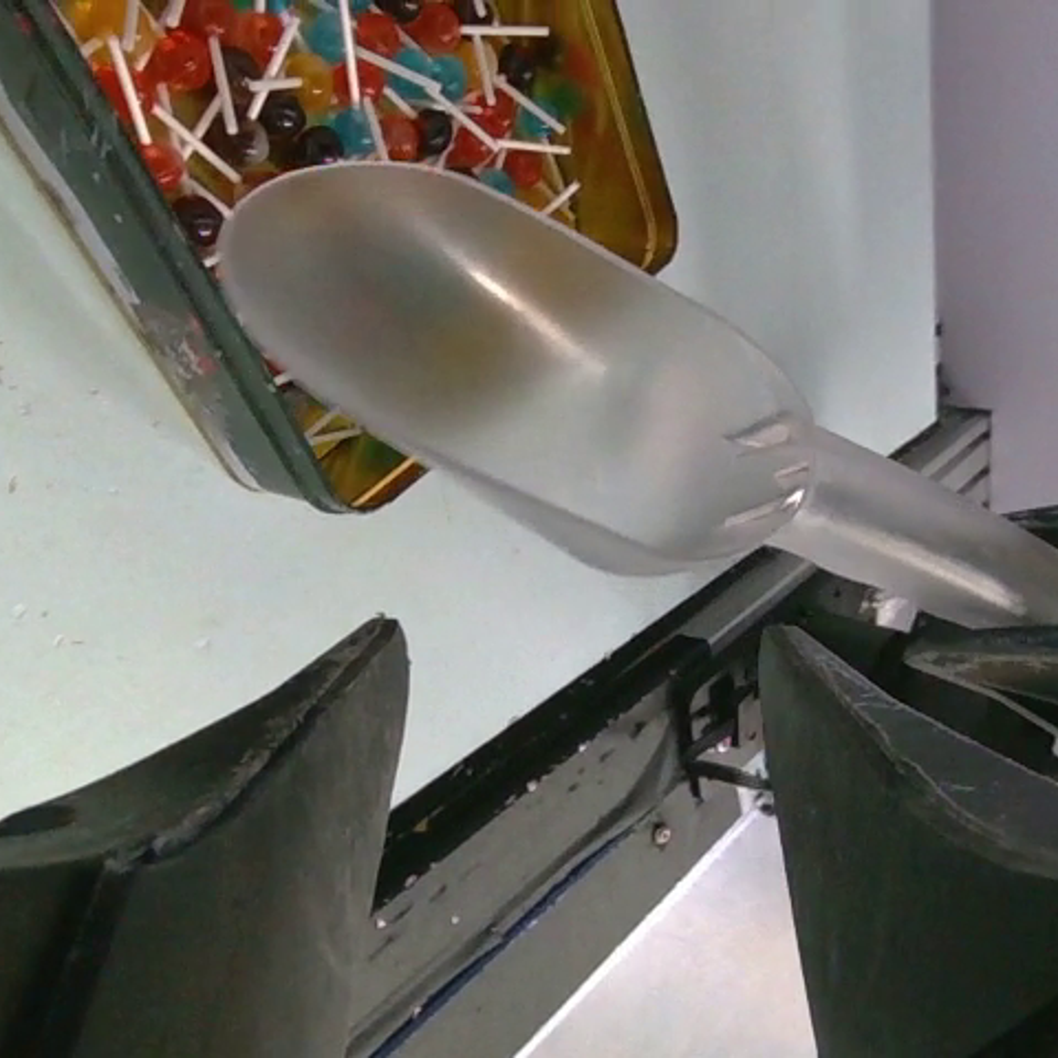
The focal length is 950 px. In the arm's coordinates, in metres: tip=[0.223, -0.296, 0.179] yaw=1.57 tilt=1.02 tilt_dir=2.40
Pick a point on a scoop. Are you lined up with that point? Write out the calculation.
Scoop: at (512, 353)
Spot straight below the gripper: (123, 509)
Error right in the picture ≈ 0.014 m
Error up in the picture ≈ 0.044 m
Picture right, in the arm's axes = (cos(yaw), sin(yaw)) = (cos(1.57), sin(1.57)) = (0.001, 1.000)
Picture up, in the arm's axes = (-sin(yaw), cos(yaw)) = (-1.000, 0.001)
Move = error right × picture right + error up × picture up = 0.014 × (0.001, 1.000) + 0.044 × (-1.000, 0.001) = (-0.044, 0.014) m
Target = tip + move = (0.223, -0.296) + (-0.044, 0.014) = (0.179, -0.282) m
Distance to move = √((-0.044)² + 0.014²) = 0.046 m
Lined up (within 0.02 m)? 0.046 ≥ 0.02, so no
